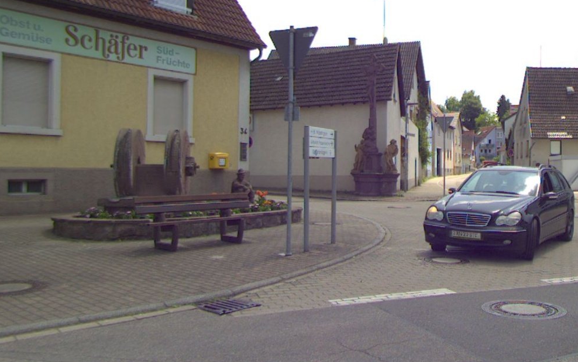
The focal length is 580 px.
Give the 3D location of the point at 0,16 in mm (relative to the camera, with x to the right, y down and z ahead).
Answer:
(-6061, -3423, 13653)

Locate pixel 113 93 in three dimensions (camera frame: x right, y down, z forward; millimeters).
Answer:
(-4269, -2108, 15363)

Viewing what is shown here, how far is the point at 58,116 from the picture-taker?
1451cm

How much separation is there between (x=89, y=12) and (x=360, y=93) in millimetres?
13151

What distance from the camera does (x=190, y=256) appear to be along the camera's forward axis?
8200 mm

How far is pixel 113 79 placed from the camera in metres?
15.3

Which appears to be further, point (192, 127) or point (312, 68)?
point (312, 68)

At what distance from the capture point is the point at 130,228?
402 inches

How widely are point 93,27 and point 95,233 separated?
6605mm

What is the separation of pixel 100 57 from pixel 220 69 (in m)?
3.47

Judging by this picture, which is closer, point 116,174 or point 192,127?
point 116,174

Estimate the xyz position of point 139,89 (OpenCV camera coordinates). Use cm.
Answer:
(-376, -228, 1582)

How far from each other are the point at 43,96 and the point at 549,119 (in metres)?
37.6

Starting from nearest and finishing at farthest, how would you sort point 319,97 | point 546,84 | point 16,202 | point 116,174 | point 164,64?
point 116,174, point 16,202, point 164,64, point 319,97, point 546,84

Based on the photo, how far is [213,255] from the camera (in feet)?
27.2

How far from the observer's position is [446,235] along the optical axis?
27.7ft

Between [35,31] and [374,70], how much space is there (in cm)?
1541

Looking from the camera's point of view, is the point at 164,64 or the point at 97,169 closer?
the point at 97,169

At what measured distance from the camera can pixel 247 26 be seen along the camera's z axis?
1814 cm

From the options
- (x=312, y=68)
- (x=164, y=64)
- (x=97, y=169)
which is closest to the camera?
(x=97, y=169)

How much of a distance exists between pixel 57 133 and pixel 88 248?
6372 mm

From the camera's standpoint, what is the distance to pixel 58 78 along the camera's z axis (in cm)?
1449

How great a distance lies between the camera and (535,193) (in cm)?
881
